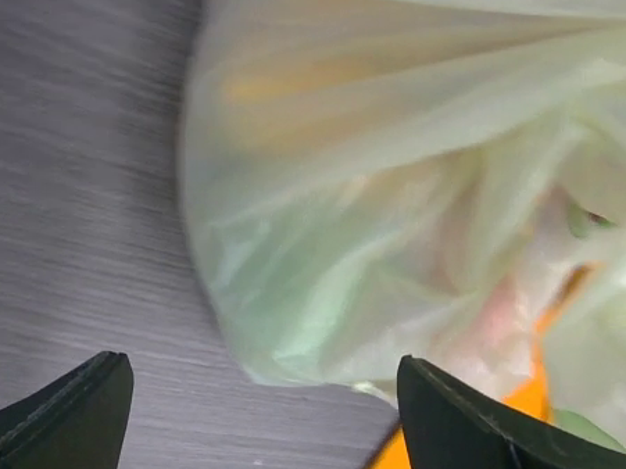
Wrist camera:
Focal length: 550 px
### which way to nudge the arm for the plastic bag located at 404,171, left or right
Right

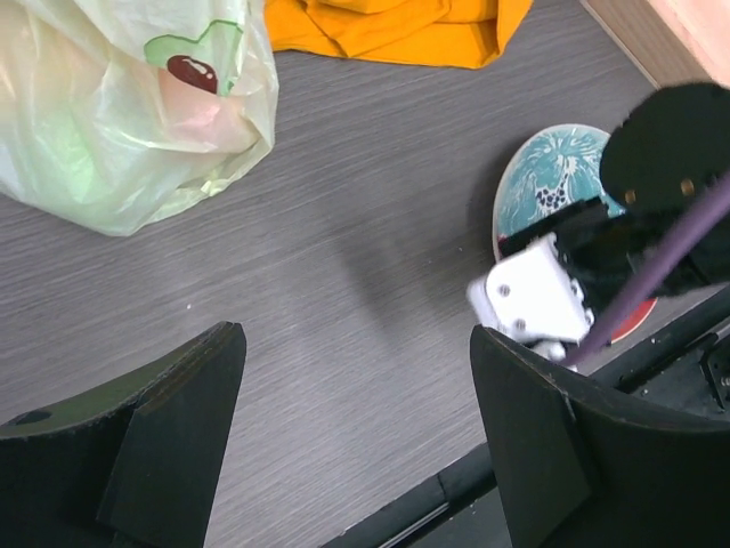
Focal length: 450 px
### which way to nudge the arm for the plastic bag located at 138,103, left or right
Left

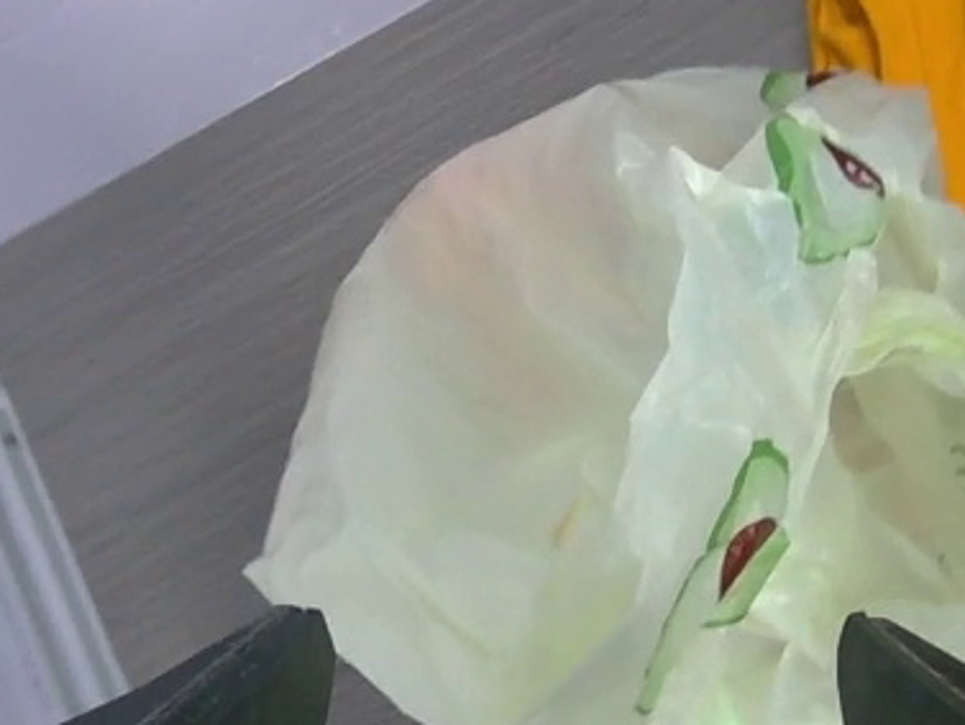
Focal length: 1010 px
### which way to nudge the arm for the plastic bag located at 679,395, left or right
Right

